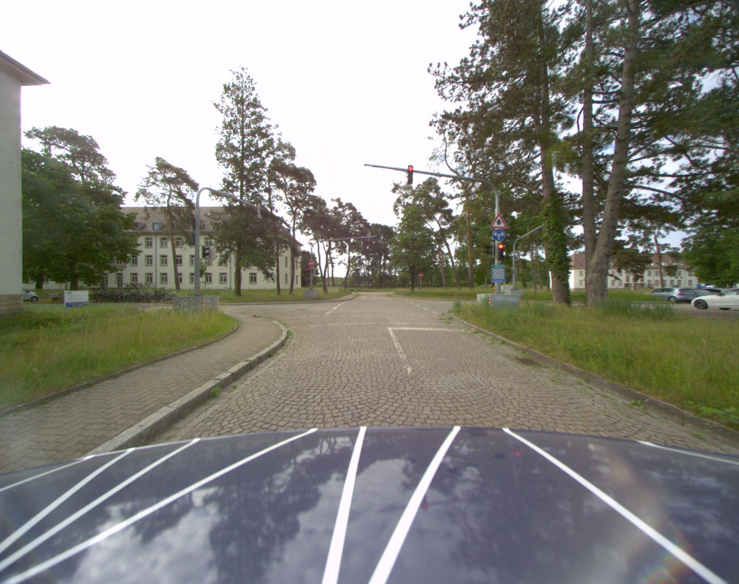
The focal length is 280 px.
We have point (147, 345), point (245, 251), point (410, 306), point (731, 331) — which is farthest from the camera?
point (245, 251)

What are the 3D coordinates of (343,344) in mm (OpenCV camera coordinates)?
(-752, 1504, 7904)

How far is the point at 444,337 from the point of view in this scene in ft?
29.3

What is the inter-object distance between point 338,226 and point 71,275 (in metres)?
25.5

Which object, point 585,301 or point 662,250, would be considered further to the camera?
point 662,250

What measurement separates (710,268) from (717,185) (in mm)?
97927

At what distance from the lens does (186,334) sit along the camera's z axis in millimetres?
7173

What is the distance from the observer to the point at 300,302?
26.1 meters

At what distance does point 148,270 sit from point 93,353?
202 ft

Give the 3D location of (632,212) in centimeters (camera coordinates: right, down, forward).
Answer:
(1457, -441, 1569)

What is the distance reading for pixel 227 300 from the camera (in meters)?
25.2

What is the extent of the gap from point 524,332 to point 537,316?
3.21 meters

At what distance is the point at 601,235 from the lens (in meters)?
12.5

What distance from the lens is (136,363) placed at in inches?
198

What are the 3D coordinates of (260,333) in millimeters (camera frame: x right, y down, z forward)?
(-3753, 1434, 9409)

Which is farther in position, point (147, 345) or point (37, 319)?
point (37, 319)

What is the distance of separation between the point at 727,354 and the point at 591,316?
5.01 meters

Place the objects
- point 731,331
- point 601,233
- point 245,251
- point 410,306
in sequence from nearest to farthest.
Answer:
point 731,331 → point 601,233 → point 410,306 → point 245,251

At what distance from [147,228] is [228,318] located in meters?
57.5

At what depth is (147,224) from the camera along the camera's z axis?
182 feet

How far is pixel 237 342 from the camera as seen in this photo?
314 inches

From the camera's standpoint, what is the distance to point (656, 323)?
29.8 feet

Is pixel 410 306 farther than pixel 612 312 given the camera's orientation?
Yes
